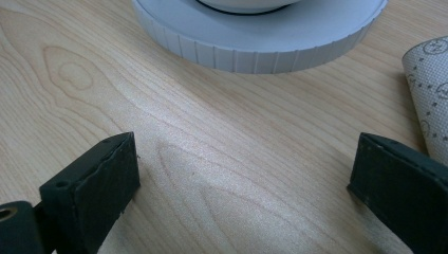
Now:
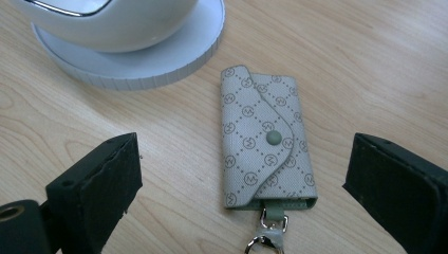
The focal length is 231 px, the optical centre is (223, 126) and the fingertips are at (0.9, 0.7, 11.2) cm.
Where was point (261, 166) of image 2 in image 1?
out of view
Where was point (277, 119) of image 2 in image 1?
out of view
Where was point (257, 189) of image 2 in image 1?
out of view
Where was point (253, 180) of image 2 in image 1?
out of view
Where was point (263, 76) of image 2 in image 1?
out of view
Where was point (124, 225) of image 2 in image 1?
out of view
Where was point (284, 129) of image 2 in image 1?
out of view
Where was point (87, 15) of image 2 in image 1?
out of view
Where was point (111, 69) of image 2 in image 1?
[231, 38]
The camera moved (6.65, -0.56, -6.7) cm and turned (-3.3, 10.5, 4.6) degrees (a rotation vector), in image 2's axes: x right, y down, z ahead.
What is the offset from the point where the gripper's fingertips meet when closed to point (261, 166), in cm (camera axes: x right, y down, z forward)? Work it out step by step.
In image 1: out of view, so can't triangulate
Estimated depth ≈ 14.7 cm
Right of the camera = (x − centre x) × depth / focal length = (261 − 223) × 14.7 / 231 = 2.4 cm
Down from the camera = (y − centre y) × depth / focal length = (166 − 126) × 14.7 / 231 = 2.5 cm
Offset = (right, down, depth) − fingertips = (2.4, 2.5, 14.7) − (0.9, 0.7, 11.2) = (1.5, 1.8, 3.5) cm
Between the fingers? no
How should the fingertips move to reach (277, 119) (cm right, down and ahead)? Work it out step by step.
In image 1: out of view, so can't triangulate
Estimated depth ≈ 16.3 cm
Right of the camera = (x − centre x) × depth / focal length = (277 − 223) × 16.3 / 231 = 3.8 cm
Down from the camera = (y − centre y) × depth / focal length = (119 − 126) × 16.3 / 231 = -0.5 cm
Offset = (right, down, depth) − fingertips = (3.8, -0.5, 16.3) − (0.9, 0.7, 11.2) = (2.9, -1.2, 5.1) cm
Between the fingers? no
